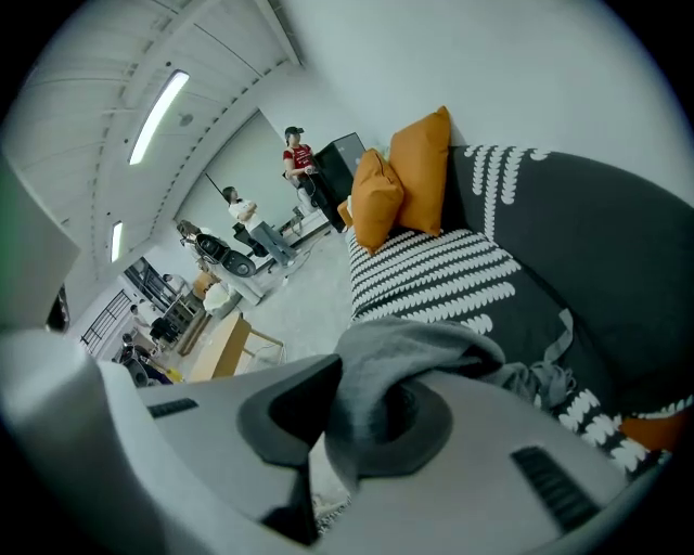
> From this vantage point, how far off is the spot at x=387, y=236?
around 0.74 meters
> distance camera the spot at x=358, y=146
around 1.27 meters
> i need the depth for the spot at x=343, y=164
around 1.24 meters
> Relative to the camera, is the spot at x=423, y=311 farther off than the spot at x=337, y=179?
nope
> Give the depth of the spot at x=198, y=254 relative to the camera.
around 1.45 meters
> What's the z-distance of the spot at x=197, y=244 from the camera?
around 1.37 meters
